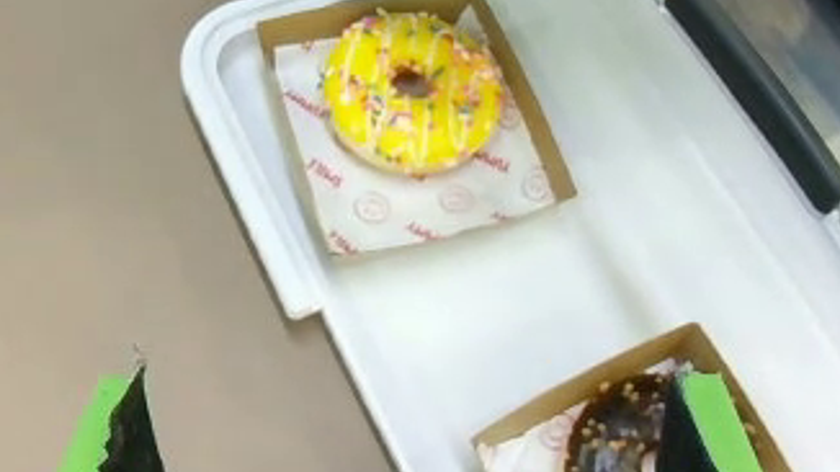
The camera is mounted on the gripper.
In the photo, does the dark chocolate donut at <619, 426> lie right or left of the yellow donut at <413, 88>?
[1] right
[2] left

1

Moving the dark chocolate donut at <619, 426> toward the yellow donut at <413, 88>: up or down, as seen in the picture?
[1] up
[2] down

1

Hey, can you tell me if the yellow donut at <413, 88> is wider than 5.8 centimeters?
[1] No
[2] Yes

2

